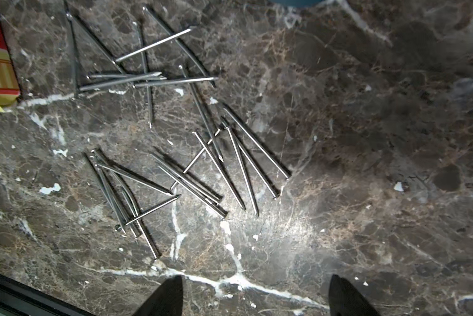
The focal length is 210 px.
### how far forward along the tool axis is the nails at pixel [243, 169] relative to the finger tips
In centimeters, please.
9 centimeters more.

